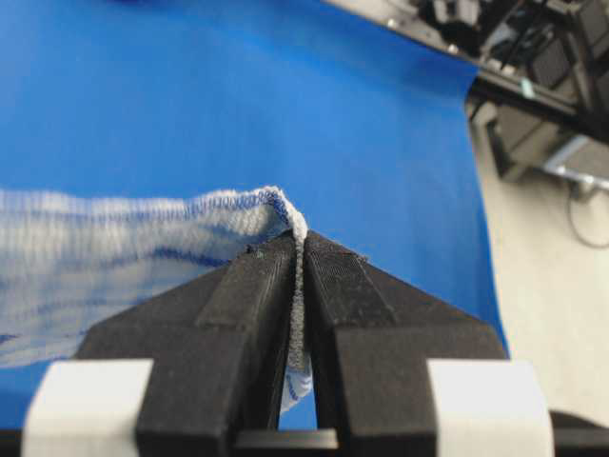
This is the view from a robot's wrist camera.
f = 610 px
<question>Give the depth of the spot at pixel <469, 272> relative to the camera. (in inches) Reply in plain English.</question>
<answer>Measured from the camera, the spot at pixel <469, 272> is 17.2 inches away.</answer>
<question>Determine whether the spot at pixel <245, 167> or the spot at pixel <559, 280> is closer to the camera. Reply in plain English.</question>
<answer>For the spot at pixel <245, 167> versus the spot at pixel <559, 280>, closer to the camera is the spot at pixel <245, 167>.</answer>
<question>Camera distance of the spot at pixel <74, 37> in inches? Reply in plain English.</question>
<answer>The spot at pixel <74, 37> lies at roughly 15.5 inches from the camera.</answer>
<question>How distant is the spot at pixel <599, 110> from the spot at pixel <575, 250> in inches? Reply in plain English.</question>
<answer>The real-world distance between the spot at pixel <575, 250> and the spot at pixel <599, 110> is approximately 37.1 inches.</answer>
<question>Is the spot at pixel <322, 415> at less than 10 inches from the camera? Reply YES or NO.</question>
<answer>YES.</answer>
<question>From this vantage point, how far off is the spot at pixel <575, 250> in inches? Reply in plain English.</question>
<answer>The depth of the spot at pixel <575, 250> is 57.7 inches.</answer>
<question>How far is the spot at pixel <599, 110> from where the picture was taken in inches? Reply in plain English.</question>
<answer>Measured from the camera, the spot at pixel <599, 110> is 24.4 inches away.</answer>
